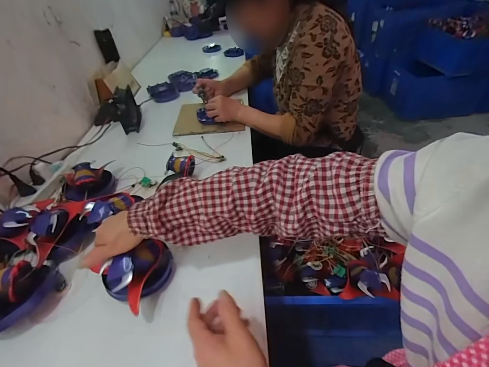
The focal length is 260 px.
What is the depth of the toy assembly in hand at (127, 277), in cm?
40.1
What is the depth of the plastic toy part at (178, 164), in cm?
62.5
